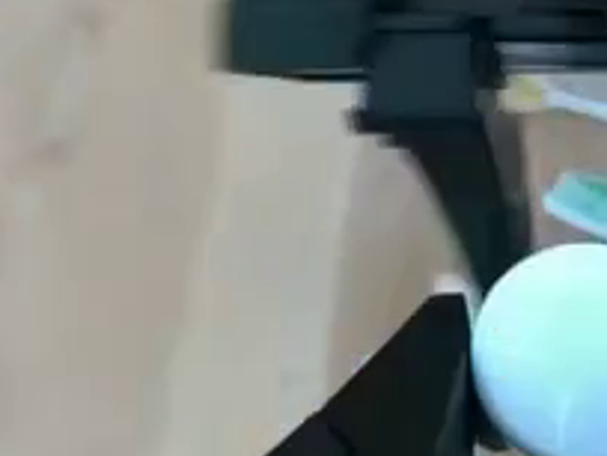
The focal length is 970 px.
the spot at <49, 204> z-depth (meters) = 0.33
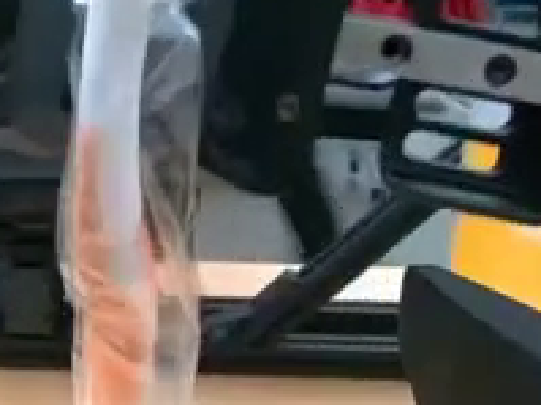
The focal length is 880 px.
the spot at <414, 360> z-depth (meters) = 0.11
